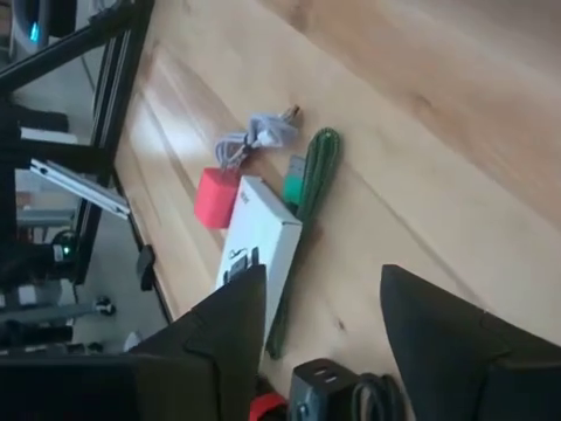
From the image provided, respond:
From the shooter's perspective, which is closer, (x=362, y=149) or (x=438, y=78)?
(x=438, y=78)

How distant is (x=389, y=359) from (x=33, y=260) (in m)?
0.663

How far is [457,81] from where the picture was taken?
17.8 centimetres

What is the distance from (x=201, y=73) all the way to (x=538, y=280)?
333 millimetres

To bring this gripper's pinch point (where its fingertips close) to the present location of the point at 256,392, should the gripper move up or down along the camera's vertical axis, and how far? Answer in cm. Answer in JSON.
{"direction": "down", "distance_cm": 11.6}

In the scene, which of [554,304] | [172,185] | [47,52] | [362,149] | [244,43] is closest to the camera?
[554,304]

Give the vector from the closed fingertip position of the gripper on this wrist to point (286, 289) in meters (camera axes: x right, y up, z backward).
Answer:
(-0.008, -0.037, -0.163)

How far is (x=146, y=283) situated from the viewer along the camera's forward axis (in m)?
0.476

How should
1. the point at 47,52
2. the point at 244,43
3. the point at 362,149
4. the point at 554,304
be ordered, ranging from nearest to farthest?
1. the point at 554,304
2. the point at 362,149
3. the point at 244,43
4. the point at 47,52

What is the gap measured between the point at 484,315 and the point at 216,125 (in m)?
0.313

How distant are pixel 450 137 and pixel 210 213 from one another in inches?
7.18

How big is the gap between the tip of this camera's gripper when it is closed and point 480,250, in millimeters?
98

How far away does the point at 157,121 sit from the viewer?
461mm

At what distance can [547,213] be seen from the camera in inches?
5.84

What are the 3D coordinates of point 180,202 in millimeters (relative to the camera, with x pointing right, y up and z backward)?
(-107, 8, -409)

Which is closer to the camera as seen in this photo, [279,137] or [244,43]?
[279,137]

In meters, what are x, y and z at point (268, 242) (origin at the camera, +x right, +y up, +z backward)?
(-0.007, -0.020, -0.233)

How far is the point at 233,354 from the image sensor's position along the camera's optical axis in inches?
2.67

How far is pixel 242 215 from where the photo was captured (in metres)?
0.277

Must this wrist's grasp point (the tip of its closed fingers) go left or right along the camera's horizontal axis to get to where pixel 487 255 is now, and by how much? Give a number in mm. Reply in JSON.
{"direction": "right", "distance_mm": 80}

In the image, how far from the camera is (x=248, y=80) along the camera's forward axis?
31.2 centimetres

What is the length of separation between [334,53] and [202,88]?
0.175m

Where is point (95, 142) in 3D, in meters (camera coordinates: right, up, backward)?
(-0.288, 0.106, -0.592)

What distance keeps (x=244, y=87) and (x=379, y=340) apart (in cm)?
22.3

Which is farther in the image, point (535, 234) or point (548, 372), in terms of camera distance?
point (535, 234)

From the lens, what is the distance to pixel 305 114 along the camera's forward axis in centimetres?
25.9

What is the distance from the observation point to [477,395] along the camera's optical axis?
0.199ft
